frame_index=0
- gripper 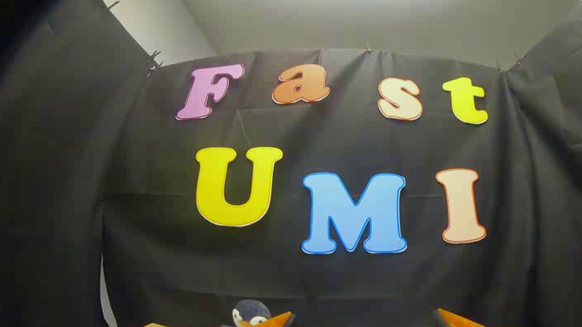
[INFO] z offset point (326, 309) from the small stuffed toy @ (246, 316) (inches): 8
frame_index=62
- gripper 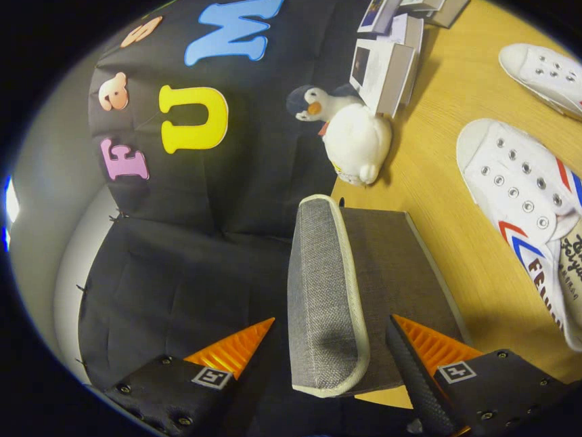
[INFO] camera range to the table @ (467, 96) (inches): 7
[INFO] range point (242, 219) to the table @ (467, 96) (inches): 43
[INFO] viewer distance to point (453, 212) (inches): 9
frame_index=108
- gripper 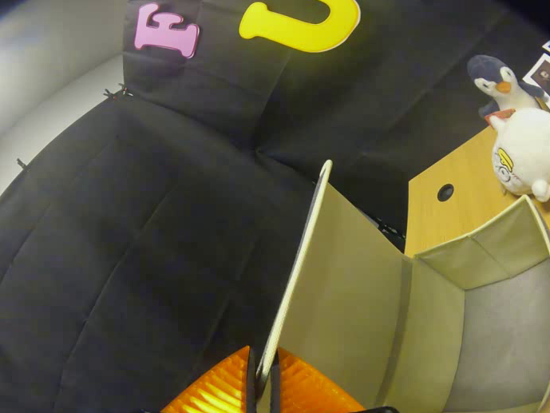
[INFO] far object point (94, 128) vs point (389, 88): point (94, 128)
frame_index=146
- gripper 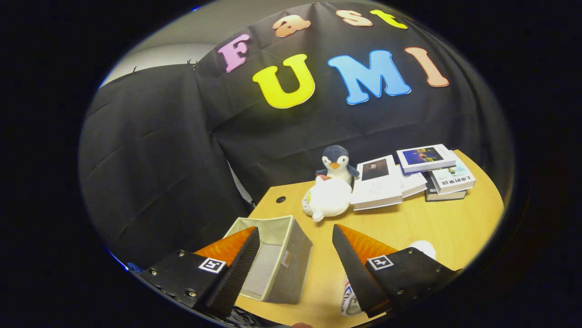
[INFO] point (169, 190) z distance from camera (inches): 25
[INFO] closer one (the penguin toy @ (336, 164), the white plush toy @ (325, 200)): white plush toy
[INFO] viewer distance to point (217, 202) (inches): 36
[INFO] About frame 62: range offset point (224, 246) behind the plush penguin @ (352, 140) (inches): 28
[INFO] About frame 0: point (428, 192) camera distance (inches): 33
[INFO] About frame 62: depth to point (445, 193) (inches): 10
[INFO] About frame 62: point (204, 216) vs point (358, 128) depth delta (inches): 31
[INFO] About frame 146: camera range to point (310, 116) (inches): 29
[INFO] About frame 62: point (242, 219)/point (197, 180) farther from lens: point (242, 219)
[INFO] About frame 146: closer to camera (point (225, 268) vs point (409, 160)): point (225, 268)
